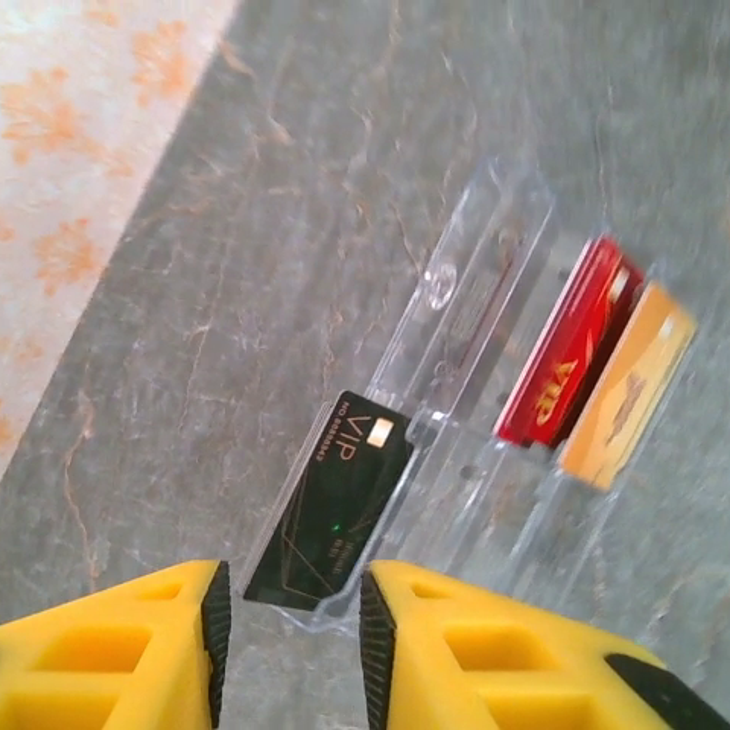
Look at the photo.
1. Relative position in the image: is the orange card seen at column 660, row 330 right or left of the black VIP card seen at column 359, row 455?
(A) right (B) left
(A) right
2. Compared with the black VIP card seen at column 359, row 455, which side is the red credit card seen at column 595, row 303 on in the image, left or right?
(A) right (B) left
(A) right
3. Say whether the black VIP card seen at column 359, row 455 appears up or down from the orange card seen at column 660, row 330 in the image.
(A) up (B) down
(B) down
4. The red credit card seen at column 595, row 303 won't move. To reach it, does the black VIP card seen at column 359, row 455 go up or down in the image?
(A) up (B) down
(A) up
